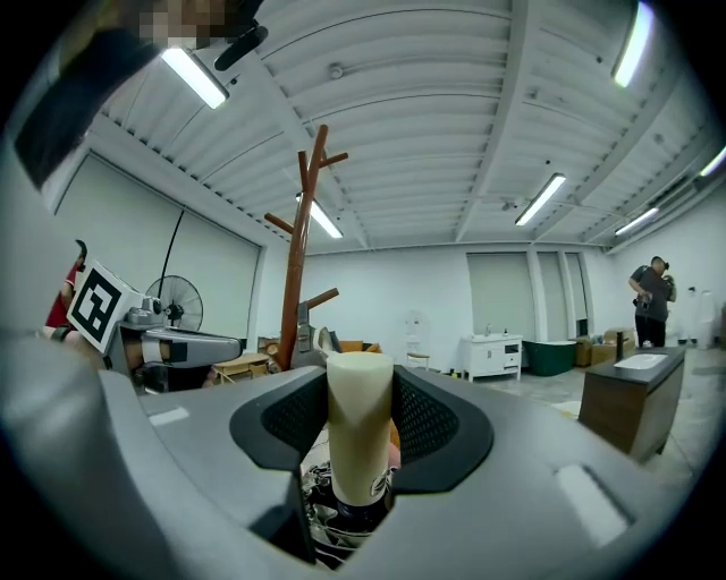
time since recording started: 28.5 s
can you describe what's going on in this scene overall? a gripper is holding a pale cylinder inside a big white room with strip lights on the ceiling. there's a wooden coat rack, a fan and some cabinets around the room. a person in dark clothes is standing off to the right.
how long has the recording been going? 28.5 seconds
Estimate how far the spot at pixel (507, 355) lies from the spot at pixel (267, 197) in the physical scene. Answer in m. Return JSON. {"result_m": 4.70}
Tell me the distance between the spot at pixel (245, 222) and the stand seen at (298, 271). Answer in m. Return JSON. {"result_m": 3.39}
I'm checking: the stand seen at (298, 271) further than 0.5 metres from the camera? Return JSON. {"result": false}
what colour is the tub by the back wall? the tub is dark green.
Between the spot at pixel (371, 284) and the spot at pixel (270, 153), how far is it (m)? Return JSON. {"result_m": 2.87}
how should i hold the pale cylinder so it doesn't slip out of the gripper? keep a steady, gentle grip
